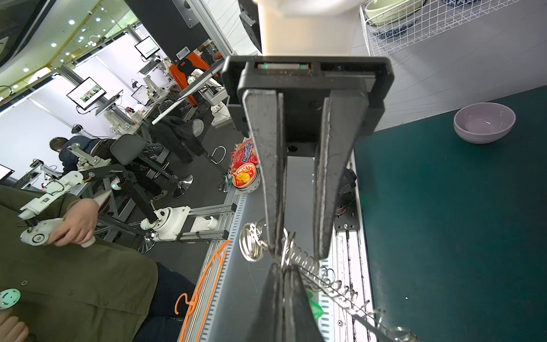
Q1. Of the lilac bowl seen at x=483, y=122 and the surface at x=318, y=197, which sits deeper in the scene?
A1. the lilac bowl seen at x=483, y=122

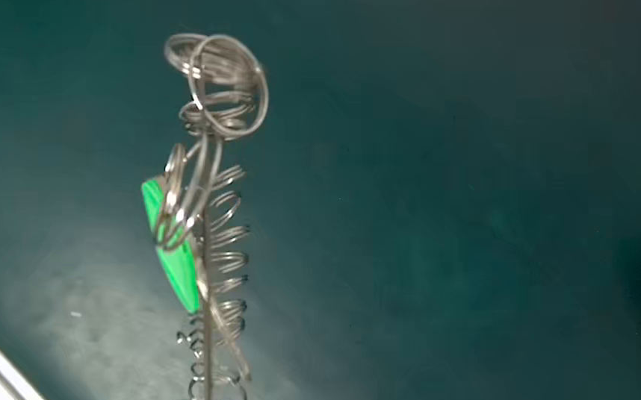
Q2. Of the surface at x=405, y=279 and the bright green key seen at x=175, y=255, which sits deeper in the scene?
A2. the surface at x=405, y=279

